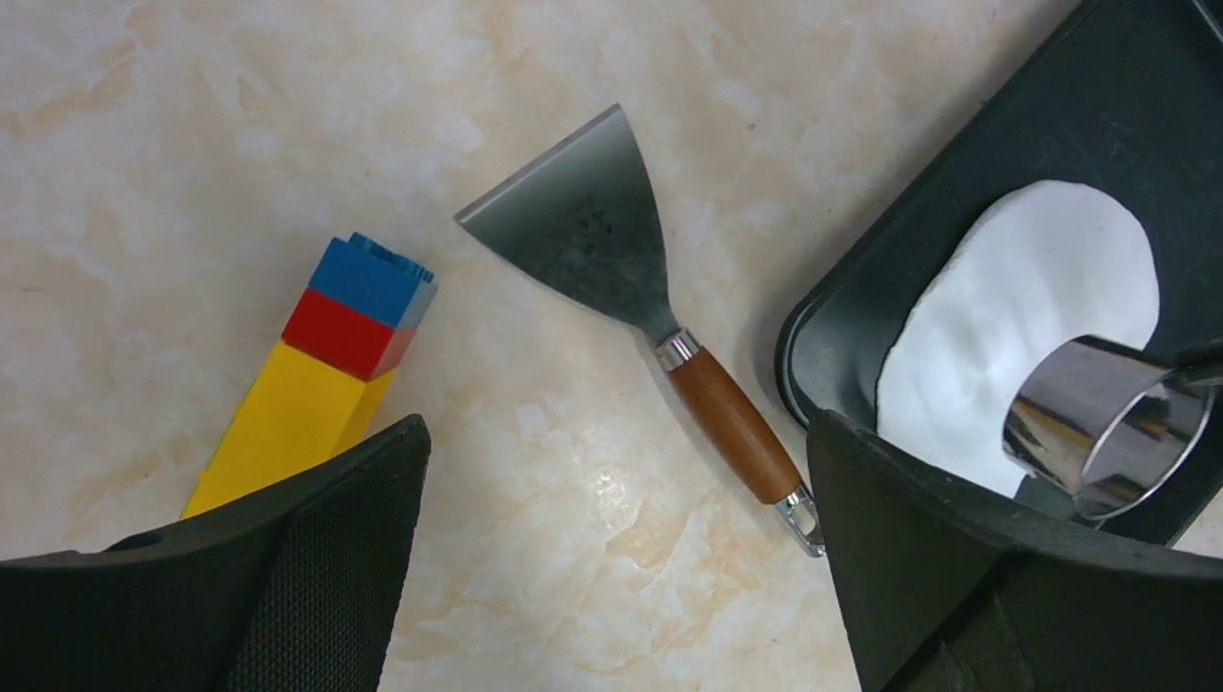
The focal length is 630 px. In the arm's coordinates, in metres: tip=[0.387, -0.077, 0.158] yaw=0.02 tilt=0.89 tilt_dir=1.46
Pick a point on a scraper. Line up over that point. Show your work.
Scraper: at (584, 231)
Going straight down, the gripper lands at: (572, 389)
Gap right in the picture ~ 0.004 m
Gap up in the picture ~ 0.072 m
Picture right, in the arm's axes = (cos(yaw), sin(yaw)) = (cos(0.02), sin(0.02)) = (1.000, 0.020)
Picture up, in the arm's axes = (-sin(yaw), cos(yaw)) = (-0.020, 1.000)
Move = gap right * picture right + gap up * picture up = 0.004 * (1.000, 0.020) + 0.072 * (-0.020, 1.000) = (0.003, 0.072) m
Target = tip + move = (0.387, -0.077) + (0.003, 0.072) = (0.390, -0.005) m
Length of the move = sqrt(0.003**2 + 0.072**2) = 0.072 m
Already lined up (within 0.02 m)? 0.072 >= 0.02, so no
